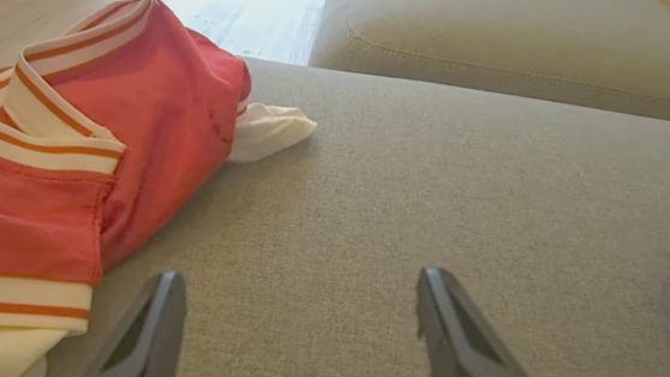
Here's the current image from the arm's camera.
Prompt: Which one is closer up, point x=406, y=47 or point x=208, y=261? Answer in JSON.
Response: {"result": "point x=208, y=261"}

Prompt: Taking depth into account, what's the distance between point x=548, y=7 and point x=34, y=331? (Unit: centimeters) Answer in JSON.
Response: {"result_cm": 78.9}

Prompt: Point x=219, y=126 closer than 60 centimetres to the lens? Answer in JSON.
Response: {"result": true}

Prompt: what is distance of point x=238, y=16 to the camera
(Unit: centimeters) Answer in JSON.
Response: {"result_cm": 174.0}

Prompt: How much distance separates the camera from point x=548, y=7? (Unit: centimeters) Answer in JSON.
Response: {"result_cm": 81.6}

